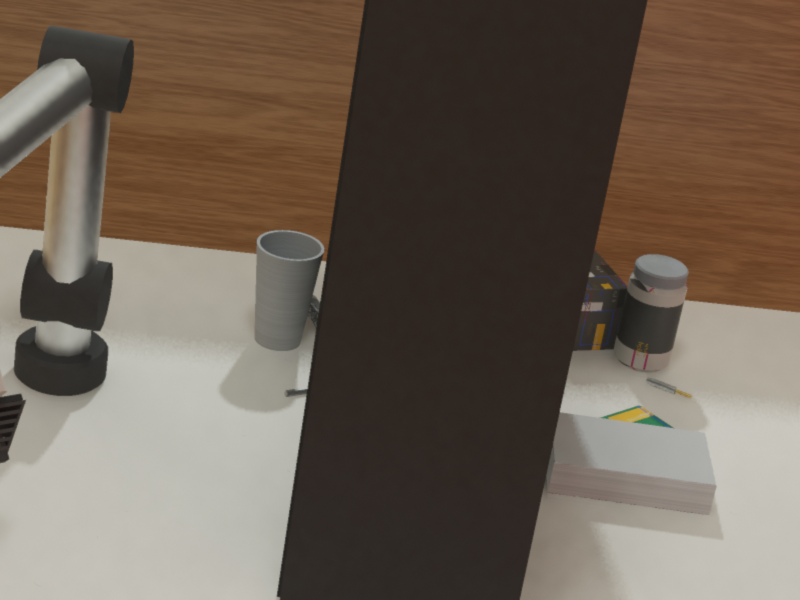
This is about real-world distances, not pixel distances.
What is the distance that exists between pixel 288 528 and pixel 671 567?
0.373 m

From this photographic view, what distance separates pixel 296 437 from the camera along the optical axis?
1949 millimetres

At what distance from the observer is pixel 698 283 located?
2626 mm

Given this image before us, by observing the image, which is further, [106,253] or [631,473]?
[106,253]

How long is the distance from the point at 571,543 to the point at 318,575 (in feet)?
0.900

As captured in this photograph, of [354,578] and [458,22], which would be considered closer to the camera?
[458,22]

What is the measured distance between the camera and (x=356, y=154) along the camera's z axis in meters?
1.527

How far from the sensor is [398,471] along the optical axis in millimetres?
1644

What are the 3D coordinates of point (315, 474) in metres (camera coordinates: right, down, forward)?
(-0.068, 0.139, 1.652)

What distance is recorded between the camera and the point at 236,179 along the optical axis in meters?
2.522

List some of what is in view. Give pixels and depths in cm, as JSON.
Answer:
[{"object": "cup", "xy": [284, 287], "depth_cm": 205.3}, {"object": "plug", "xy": [666, 387], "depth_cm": 213.6}]

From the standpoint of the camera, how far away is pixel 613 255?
2.600m

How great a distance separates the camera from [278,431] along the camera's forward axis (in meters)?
1.954

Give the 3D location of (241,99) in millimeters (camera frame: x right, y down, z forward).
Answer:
(-190, -240, 2475)

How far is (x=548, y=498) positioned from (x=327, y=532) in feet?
1.029

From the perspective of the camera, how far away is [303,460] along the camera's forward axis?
164.7cm

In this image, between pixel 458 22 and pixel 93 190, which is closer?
pixel 458 22

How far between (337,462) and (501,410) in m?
0.140
